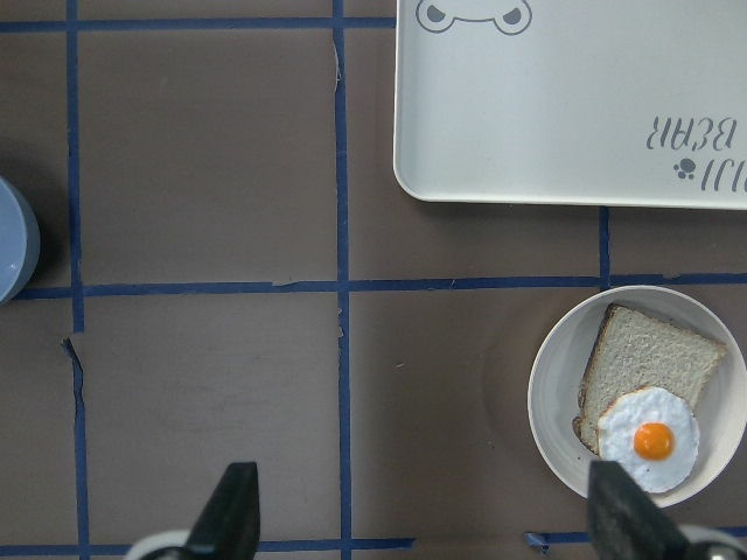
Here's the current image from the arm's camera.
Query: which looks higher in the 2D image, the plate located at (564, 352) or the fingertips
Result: In the 2D image, the plate located at (564, 352) appears higher than the fingertips.
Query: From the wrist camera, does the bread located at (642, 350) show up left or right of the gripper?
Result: Looks like right.
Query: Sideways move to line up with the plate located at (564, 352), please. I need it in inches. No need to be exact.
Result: Best guess: 6 inches right.
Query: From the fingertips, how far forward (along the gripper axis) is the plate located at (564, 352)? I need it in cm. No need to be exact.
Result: Estimated 33 centimeters.
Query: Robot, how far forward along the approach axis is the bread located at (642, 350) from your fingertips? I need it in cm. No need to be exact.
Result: Roughly 31 centimeters.
